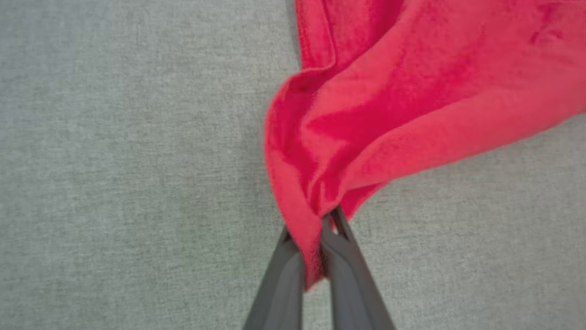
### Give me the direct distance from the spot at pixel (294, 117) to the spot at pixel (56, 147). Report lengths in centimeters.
10.6 centimeters or so.

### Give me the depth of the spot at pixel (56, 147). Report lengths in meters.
The spot at pixel (56, 147) sits about 0.122 meters away.

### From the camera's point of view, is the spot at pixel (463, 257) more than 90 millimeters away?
yep

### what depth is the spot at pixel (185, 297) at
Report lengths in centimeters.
Roughly 11.8 centimeters from the viewpoint.

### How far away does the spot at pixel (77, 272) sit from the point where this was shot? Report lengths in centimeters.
Somewhere near 11.4 centimeters.

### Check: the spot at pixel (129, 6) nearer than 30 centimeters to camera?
yep

